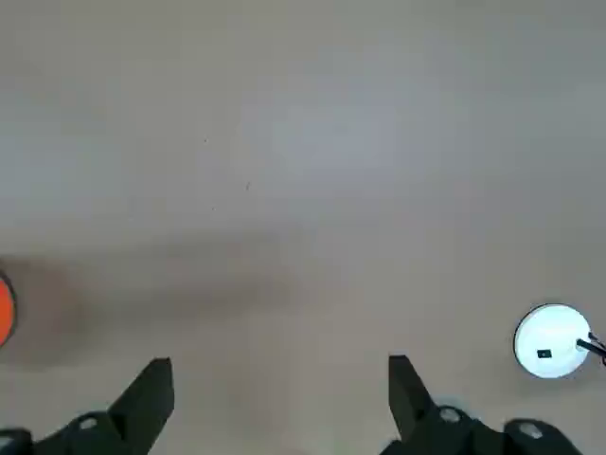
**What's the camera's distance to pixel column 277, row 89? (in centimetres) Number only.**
58.4

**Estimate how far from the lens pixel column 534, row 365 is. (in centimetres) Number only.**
66.1

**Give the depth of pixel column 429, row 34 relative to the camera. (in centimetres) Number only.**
58.4

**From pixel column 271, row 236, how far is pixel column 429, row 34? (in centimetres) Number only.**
41.4

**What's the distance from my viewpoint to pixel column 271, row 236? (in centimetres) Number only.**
61.5

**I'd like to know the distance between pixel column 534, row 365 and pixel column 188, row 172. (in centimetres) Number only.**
69.9

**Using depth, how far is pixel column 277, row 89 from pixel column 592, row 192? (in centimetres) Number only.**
56.5

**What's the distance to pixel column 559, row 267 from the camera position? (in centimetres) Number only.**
64.2

